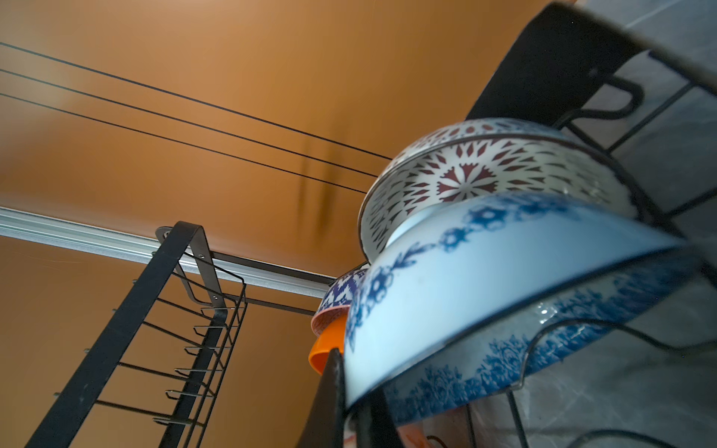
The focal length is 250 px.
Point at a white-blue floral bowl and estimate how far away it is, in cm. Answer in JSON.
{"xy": [509, 263], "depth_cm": 5.4}
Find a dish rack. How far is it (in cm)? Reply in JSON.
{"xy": [566, 56], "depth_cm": 11.1}
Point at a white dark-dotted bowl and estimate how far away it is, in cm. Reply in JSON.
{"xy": [484, 156], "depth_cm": 13.3}
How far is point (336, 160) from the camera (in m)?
0.347
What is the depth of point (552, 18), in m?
0.099
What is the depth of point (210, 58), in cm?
26.0
